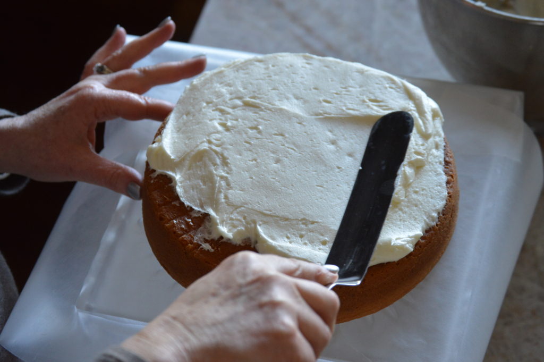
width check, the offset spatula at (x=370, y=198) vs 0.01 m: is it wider Yes
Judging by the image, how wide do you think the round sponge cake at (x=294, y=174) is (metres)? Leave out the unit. 0.225
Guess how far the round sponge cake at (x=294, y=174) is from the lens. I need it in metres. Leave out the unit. 0.589
